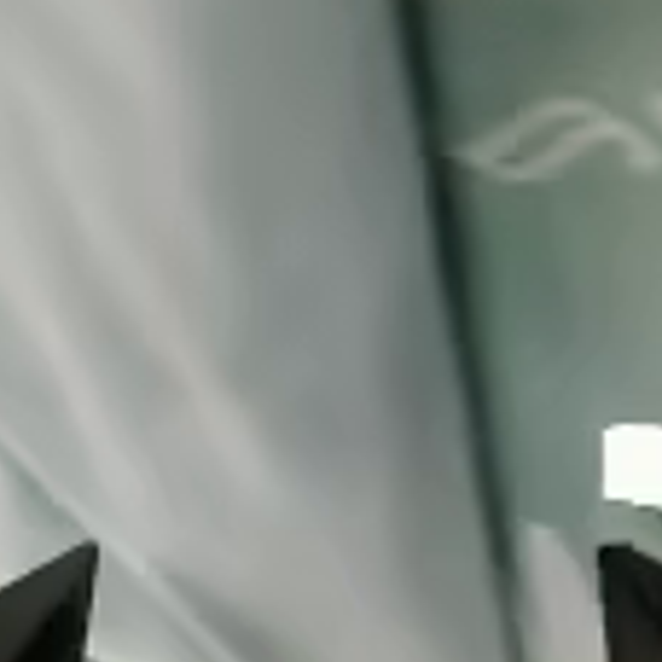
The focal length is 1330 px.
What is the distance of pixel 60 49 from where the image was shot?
0.719ft

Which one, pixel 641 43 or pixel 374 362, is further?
pixel 374 362

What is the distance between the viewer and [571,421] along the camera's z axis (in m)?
0.169

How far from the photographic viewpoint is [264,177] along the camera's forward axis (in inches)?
7.59

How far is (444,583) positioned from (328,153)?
7.3 cm

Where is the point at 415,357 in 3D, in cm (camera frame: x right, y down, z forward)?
(1.2, 0.4, 18.9)

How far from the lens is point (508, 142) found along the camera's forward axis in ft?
0.503

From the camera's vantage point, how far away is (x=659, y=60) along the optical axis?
132 millimetres

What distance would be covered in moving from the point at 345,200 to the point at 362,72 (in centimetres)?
2.1

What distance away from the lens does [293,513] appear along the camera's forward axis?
23.1 cm

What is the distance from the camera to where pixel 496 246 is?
0.537 feet

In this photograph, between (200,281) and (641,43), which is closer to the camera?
(641,43)

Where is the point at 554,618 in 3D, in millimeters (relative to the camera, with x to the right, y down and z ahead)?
(32, 42, 193)

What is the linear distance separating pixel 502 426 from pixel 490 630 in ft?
0.137

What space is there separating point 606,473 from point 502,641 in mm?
49

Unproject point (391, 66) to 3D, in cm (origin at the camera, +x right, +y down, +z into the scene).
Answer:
(0.7, -3.2, 16.2)

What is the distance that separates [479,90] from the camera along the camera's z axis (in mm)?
153

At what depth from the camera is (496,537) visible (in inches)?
7.65
